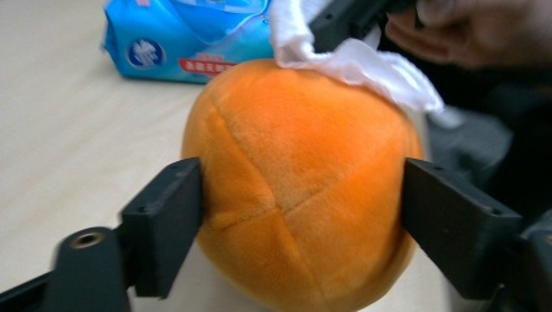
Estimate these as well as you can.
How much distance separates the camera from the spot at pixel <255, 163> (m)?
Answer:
0.08 metres
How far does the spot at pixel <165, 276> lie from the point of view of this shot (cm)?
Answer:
7 centimetres
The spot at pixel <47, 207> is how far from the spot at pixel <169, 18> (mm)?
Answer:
187 millimetres
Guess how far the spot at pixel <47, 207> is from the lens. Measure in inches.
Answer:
7 inches
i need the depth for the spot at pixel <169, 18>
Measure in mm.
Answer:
262 millimetres
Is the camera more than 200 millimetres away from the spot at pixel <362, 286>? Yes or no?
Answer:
No
